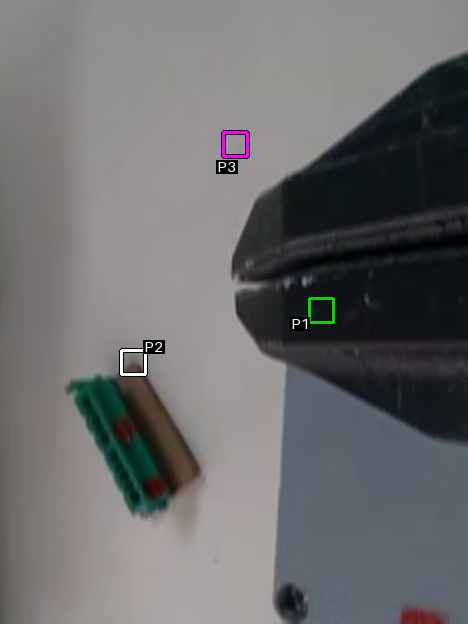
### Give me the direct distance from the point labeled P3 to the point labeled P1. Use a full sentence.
The straight-line distance between the point labeled P3 and the point labeled P1 is 0.174 m.

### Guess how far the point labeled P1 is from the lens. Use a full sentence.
The point labeled P1 has a depth from the camera of 0.073 m.

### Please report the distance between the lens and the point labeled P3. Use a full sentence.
The distance between the lens and the point labeled P3 is 0.240 m.

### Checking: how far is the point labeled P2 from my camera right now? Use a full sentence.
The point labeled P2 appears at a camera distance of 0.260 m.

